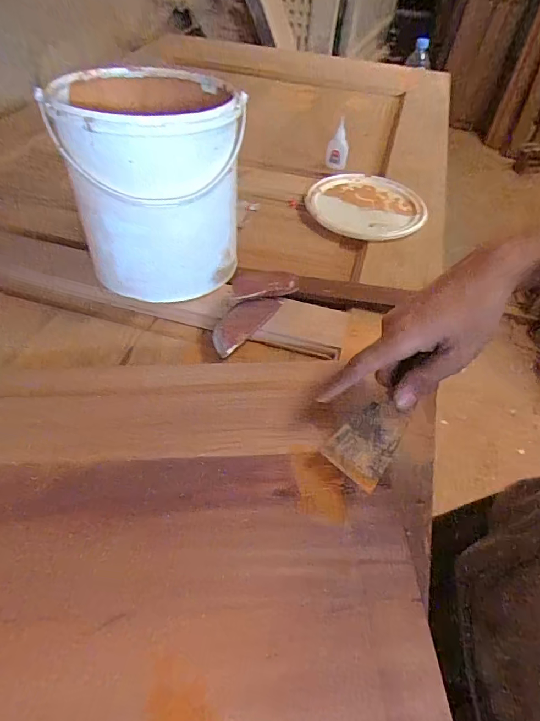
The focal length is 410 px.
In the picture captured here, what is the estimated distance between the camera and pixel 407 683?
0.25 meters

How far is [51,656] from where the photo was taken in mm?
245

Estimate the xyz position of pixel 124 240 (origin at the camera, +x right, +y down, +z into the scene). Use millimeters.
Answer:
(-147, -121, 417)

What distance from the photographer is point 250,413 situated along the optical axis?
0.36 metres

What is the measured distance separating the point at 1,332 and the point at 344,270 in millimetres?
414

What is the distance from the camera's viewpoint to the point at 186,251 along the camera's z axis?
437 millimetres

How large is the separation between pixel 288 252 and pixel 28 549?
1.447 feet

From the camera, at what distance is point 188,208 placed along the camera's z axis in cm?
40.0

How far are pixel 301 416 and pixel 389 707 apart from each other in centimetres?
20.1

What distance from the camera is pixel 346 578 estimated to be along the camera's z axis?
28.2cm

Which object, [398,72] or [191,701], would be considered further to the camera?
[398,72]

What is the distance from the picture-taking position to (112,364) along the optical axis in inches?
16.07

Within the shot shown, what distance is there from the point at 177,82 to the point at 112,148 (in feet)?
0.54

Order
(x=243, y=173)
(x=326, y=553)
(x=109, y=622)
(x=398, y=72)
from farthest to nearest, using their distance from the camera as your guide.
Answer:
(x=398, y=72) > (x=243, y=173) > (x=326, y=553) > (x=109, y=622)

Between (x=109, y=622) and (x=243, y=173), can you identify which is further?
(x=243, y=173)

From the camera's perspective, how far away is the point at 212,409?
368 millimetres

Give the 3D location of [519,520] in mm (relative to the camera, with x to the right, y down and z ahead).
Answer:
(258, 165, 426)

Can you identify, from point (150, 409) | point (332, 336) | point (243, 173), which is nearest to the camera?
point (150, 409)

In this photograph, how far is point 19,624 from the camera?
25.7 centimetres

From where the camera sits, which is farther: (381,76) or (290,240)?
(381,76)

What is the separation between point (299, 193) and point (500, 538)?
547 mm

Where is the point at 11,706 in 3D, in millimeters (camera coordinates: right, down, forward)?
(-144, 192, 230)

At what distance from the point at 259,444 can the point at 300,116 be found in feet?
3.30
